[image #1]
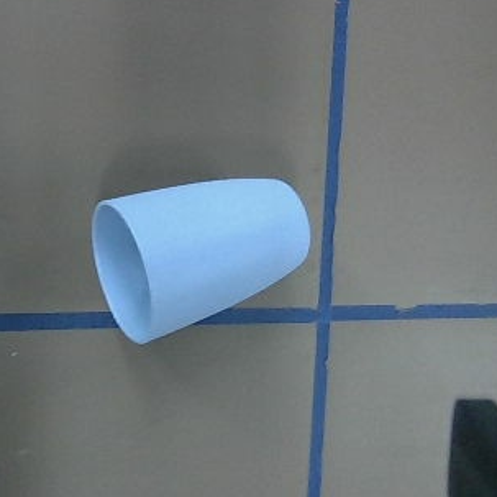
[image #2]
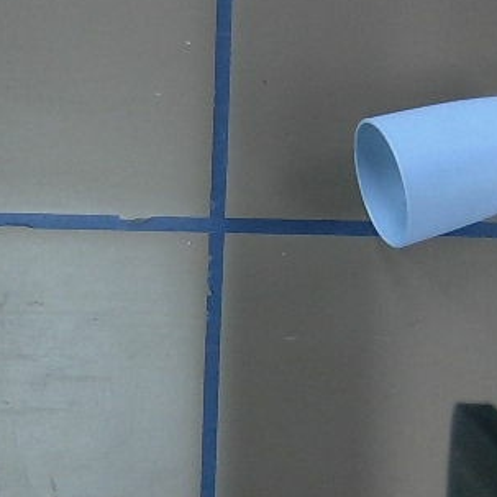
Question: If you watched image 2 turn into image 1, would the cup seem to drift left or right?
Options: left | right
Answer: left

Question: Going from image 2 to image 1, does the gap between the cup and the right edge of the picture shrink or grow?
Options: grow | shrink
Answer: grow

